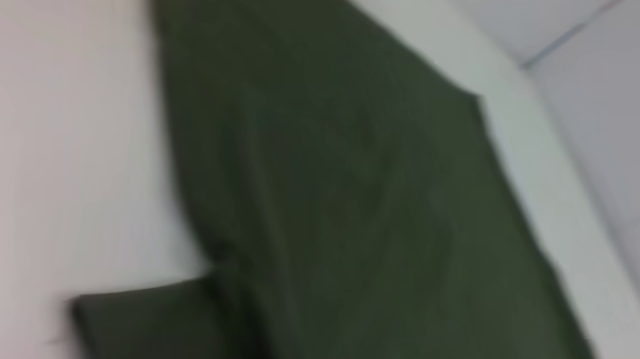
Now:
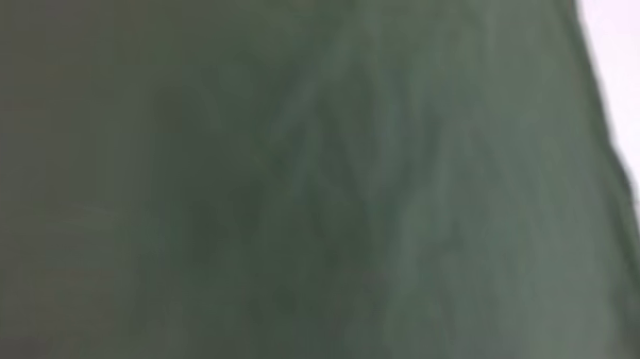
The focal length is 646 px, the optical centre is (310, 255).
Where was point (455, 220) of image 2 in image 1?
[466, 278]
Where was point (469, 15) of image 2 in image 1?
[450, 165]
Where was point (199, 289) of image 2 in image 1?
[366, 291]
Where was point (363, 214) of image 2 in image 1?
[424, 267]
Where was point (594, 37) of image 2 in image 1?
[517, 183]
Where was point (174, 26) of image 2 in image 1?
[330, 162]
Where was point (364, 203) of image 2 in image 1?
[423, 262]
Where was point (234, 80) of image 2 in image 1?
[357, 191]
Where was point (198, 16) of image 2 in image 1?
[338, 158]
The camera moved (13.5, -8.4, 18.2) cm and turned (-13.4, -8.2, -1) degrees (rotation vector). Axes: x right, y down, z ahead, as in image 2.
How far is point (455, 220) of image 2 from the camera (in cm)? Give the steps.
In image 1: (466, 278)
Lens distortion: small
With the camera's turn undone = (466, 278) rotated by (13.4, 8.2, 1) degrees = (574, 126)
Shift in x = 574 - 455 = 119 px
Pixels from centre = 574 - 310 = 264 px
Depth = (focal length × move right - pixels from centre × move ahead) / shift = (646 × 13.5 - 264 × 18.2) / 119 = (8721 - 4804.8) / 119 = 3916.2 / 119 = 32.9 cm
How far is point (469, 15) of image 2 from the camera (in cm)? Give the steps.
In image 1: (450, 165)
Lens distortion: small
With the camera's turn undone = (450, 165) rotated by (13.4, 8.2, 1) degrees = (567, -2)
Shift in x = 567 - 469 = 98 px
Pixels from centre = 567 - 310 = 257 px
Depth = (focal length × move right - pixels from centre × move ahead) / shift = (646 × 13.5 - 257 × 18.2) / 98 = (8721 - 4677.4) / 98 = 4043.6 / 98 = 41.3 cm
